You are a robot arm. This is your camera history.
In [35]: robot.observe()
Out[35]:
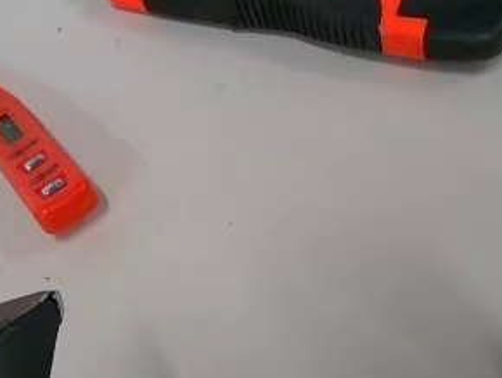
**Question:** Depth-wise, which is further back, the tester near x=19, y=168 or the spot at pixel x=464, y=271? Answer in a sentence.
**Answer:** It's the tester near x=19, y=168.

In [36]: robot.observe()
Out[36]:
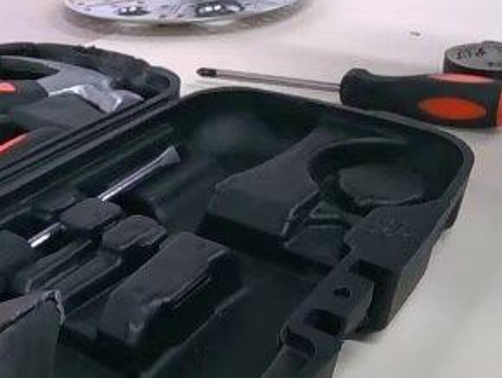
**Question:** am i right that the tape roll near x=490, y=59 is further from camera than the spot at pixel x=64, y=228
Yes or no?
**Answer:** Yes

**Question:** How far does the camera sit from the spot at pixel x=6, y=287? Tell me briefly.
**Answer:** Roughly 216 mm from the viewpoint.

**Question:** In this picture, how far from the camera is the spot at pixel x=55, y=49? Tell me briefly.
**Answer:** About 396 mm.

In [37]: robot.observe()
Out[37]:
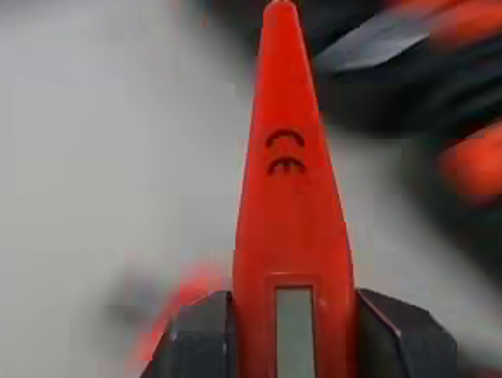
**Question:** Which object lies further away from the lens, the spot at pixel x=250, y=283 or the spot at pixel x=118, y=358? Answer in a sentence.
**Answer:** The more distant is the spot at pixel x=118, y=358.

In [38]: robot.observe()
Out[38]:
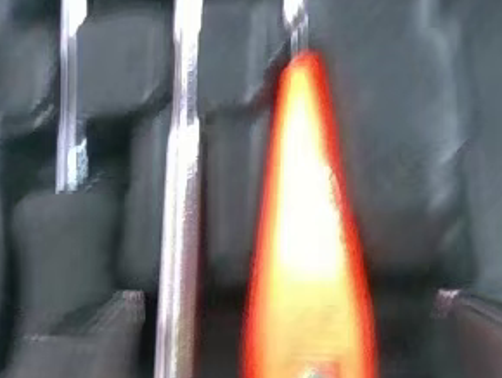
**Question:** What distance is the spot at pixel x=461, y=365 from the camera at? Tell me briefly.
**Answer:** 98 mm from the camera.

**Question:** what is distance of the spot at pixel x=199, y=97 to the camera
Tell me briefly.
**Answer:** About 116 mm from the camera.

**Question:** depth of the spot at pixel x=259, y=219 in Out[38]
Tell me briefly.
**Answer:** About 107 mm.

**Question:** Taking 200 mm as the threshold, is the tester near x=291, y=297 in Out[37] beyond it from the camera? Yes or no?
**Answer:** No

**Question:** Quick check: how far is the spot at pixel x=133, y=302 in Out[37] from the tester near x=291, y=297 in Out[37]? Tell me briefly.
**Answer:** 94 mm

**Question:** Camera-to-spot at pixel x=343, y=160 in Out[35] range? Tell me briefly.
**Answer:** Close to 171 mm.

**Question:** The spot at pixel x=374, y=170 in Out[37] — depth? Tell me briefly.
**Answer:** Somewhere near 213 mm.

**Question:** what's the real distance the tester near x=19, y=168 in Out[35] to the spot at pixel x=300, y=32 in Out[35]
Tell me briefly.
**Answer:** ~87 mm

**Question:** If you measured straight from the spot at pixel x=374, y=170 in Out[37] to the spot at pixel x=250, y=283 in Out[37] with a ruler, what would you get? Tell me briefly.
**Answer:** approx 131 mm

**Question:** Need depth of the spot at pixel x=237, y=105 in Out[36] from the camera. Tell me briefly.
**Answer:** 333 mm.

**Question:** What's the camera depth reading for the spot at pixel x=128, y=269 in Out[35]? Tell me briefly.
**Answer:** 164 mm or so.

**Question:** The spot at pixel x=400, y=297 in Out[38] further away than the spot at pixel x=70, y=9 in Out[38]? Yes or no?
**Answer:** No

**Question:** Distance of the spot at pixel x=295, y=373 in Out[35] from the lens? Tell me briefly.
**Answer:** Somewhere near 138 mm.

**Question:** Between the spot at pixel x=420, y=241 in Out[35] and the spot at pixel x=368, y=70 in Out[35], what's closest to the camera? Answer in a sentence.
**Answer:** The spot at pixel x=420, y=241 in Out[35] is nearer.

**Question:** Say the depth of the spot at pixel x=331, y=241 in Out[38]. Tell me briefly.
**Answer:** Around 99 mm.

